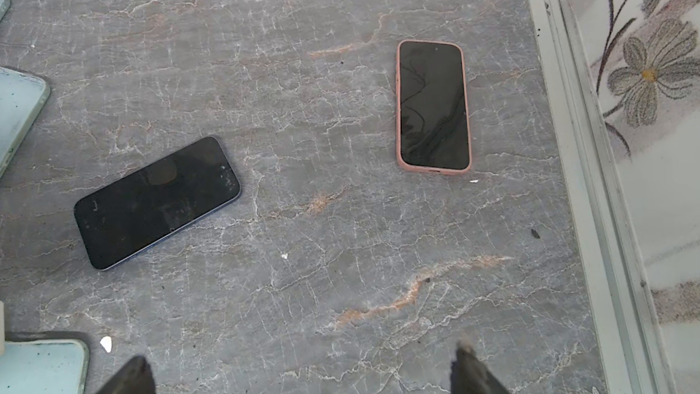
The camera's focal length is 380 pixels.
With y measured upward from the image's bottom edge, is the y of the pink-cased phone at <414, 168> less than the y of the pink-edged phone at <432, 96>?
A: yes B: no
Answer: A
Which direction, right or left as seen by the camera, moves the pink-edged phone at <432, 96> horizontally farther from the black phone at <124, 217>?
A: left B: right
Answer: B
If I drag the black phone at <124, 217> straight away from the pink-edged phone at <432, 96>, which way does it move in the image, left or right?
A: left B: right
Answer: A
